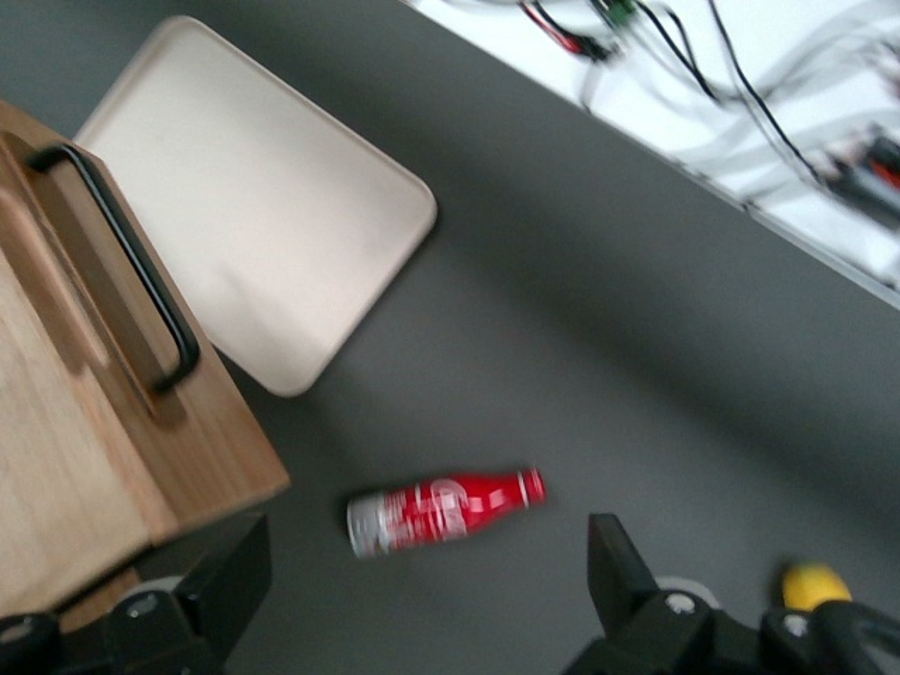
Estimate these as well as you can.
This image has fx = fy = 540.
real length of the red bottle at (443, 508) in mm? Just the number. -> 191
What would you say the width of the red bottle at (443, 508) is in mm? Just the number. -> 56
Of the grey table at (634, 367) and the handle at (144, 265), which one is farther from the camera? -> grey table
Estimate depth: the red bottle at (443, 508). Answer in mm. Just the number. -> 503
